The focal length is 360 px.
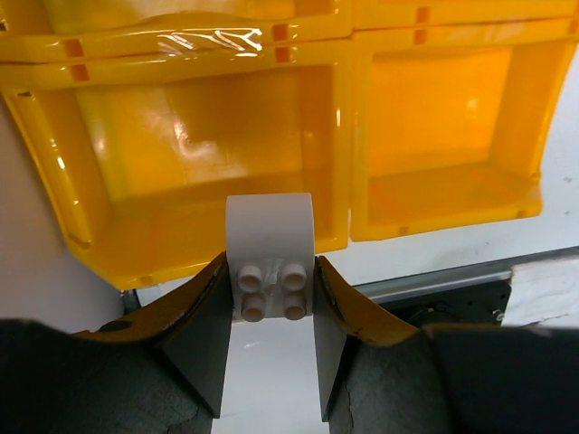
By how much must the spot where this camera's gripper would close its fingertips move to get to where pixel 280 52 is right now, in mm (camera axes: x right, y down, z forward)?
(2, -94, 13)

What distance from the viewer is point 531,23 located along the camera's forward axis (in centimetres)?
17.9

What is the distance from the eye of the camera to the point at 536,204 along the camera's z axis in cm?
24.1

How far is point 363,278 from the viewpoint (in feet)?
1.118

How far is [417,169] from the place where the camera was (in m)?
0.292

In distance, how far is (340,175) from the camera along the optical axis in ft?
0.650

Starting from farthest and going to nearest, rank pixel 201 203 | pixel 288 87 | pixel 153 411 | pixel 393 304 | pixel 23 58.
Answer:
pixel 393 304 > pixel 201 203 > pixel 288 87 > pixel 23 58 > pixel 153 411

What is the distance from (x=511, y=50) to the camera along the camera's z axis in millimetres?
260

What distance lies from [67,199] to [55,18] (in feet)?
0.335

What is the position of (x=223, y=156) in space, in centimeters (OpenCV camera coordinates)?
(-4.7, -4.5, 25.6)

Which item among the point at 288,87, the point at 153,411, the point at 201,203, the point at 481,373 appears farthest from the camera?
the point at 201,203

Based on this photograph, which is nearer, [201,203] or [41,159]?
[41,159]

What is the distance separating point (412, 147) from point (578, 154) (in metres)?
0.175

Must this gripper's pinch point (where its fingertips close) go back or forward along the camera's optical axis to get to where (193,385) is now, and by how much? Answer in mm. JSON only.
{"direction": "back", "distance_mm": 68}

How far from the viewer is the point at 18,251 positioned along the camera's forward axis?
186 millimetres

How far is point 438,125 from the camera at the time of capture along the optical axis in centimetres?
27.9

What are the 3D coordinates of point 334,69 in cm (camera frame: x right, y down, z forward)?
(2.2, -7.3, 17.0)

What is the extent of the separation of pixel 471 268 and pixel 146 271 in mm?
317

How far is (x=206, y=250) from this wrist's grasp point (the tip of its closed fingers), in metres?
0.077

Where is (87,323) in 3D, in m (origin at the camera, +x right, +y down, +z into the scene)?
(-0.145, 0.075, 0.254)

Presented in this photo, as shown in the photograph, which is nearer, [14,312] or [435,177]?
[14,312]

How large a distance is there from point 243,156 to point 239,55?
0.344ft

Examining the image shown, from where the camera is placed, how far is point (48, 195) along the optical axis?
21.8 cm

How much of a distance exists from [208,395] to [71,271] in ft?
0.623

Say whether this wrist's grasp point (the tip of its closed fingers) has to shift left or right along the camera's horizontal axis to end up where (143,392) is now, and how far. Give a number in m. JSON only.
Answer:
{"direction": "left", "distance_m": 0.018}

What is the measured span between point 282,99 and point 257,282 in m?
0.155

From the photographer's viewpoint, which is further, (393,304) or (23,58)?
(393,304)
